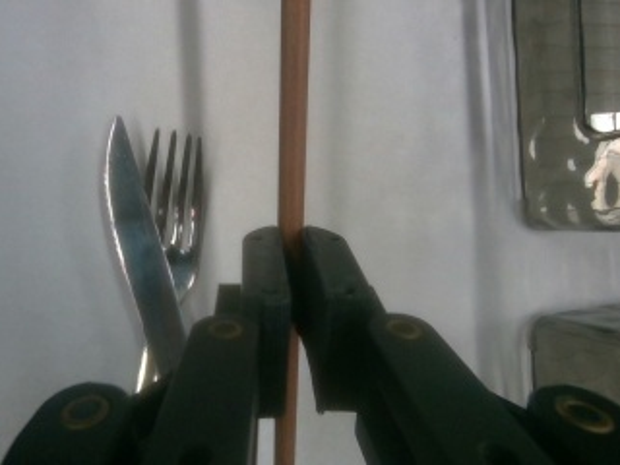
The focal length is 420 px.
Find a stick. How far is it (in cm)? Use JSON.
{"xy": [289, 82], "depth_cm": 8.5}
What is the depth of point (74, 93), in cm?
14.9
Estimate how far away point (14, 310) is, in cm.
14.6
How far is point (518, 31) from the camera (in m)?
0.178
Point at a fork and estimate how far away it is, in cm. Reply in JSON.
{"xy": [177, 221], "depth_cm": 15.5}
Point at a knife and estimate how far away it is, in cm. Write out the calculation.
Position in the image: (140, 254)
Endpoints: (119, 252), (158, 240)
Apparent size = sqrt((158 - 119)^2 + (252 - 240)^2) = 41 px
Actual size: about 1.4 cm
Depth = focal length * actual size / apparent size = 420 * 1.4 / 41 = 14.3 cm
